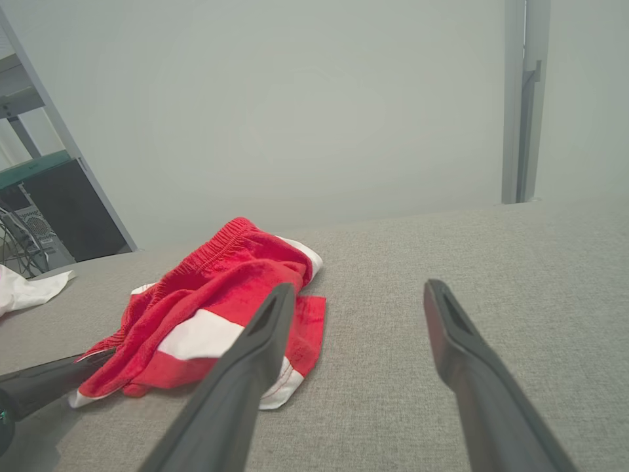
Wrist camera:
> What's the range from the camera to the spot at pixel (192, 383) (cm)?
23.8
> What's the range from the camera to the spot at pixel (405, 197) (cm)?
70.2
> What's the range from the camera to the spot at pixel (471, 61) (cm)?
56.1
> What's the range from the camera to the spot at pixel (147, 47) (cm)?
68.9
> What's the range from the camera to the spot at pixel (620, 54) (cm)?
48.6
> What's the range from the camera to the spot at pixel (88, 75) (cm)?
74.7
